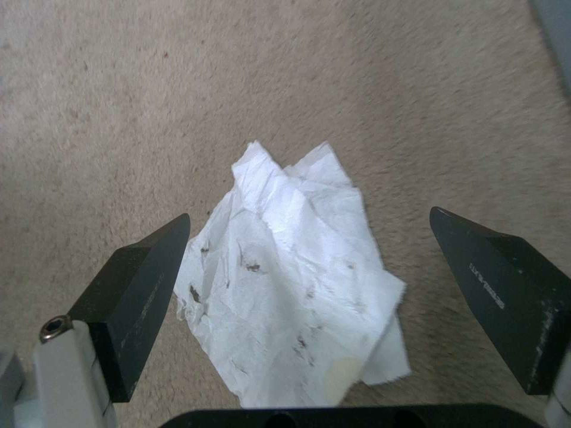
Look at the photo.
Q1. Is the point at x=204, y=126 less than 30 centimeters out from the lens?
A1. Yes.

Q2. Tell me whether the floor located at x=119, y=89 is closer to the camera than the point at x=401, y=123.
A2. No.

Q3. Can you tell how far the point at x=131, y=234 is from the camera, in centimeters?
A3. 22.0

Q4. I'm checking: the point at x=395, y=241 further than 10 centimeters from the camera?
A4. Yes.

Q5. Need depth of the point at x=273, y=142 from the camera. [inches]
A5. 8.4

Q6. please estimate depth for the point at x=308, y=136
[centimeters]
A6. 20.0

